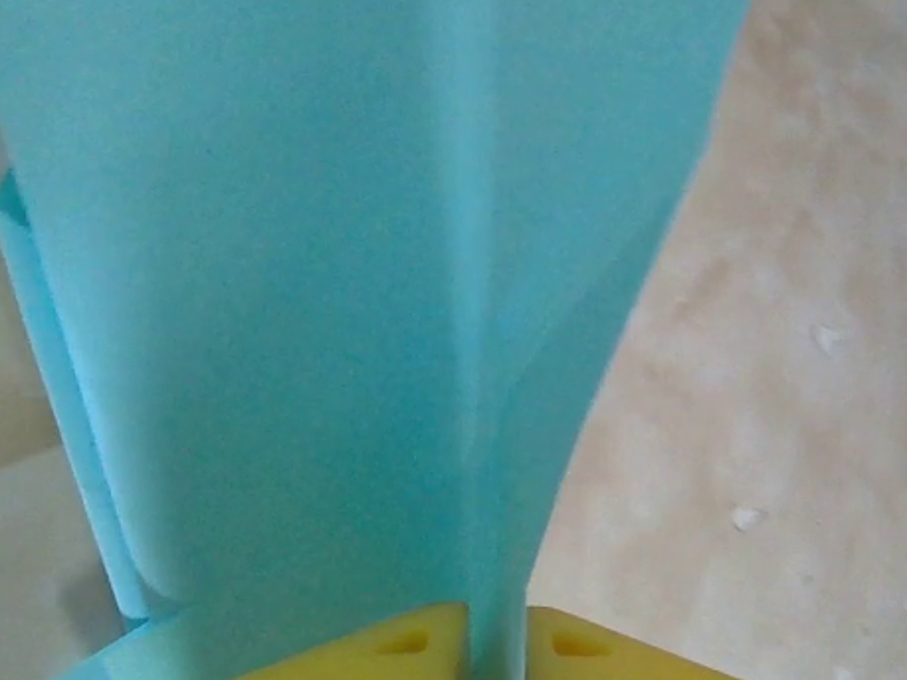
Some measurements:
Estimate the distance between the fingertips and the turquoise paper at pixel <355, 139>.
Around 6 cm, I'd say.
